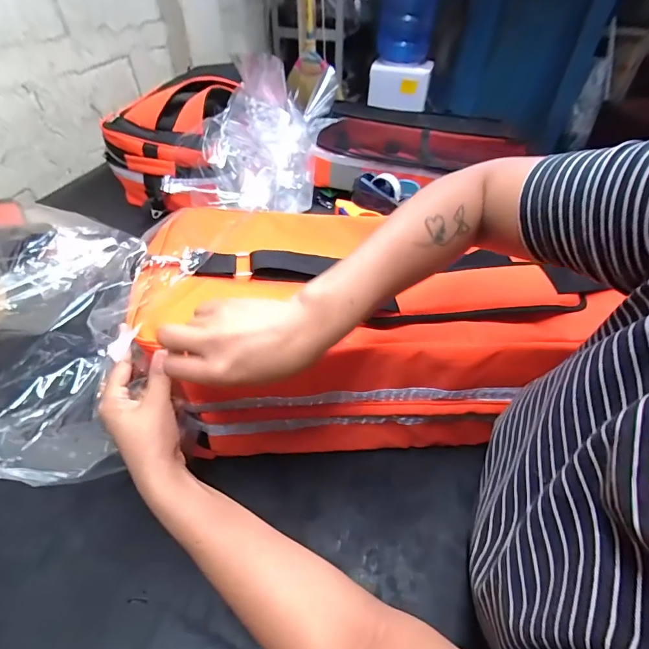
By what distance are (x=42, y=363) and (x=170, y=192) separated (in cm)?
51.1

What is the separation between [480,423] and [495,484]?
8.20 inches

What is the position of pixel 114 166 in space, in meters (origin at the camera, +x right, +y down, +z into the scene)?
(-0.560, -0.423, 0.995)

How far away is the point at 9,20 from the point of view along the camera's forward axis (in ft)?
2.986

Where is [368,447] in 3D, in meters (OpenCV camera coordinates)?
(0.062, 0.172, 0.519)

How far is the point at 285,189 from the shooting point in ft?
3.139

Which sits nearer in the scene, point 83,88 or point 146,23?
point 83,88

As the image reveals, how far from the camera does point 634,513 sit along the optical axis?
17.1 cm

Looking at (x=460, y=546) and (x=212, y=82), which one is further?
(x=212, y=82)

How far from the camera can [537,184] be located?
0.929 feet

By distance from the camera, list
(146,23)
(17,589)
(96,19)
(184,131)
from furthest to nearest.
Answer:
1. (146,23)
2. (96,19)
3. (184,131)
4. (17,589)

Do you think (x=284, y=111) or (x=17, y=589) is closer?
(x=17, y=589)

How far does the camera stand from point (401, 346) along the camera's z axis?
394mm

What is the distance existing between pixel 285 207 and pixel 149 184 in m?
0.354

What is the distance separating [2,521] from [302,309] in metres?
0.481

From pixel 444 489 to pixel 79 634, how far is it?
0.437 meters

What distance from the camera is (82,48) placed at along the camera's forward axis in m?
1.115

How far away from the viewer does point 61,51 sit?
105.5cm

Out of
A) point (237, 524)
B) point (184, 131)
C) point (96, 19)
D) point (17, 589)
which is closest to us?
point (237, 524)

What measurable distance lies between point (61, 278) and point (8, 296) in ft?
0.299

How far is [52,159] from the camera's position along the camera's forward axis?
3.585 feet

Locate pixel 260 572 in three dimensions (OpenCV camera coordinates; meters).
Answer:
(-0.047, 0.183, 0.275)

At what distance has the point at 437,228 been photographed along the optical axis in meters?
0.313
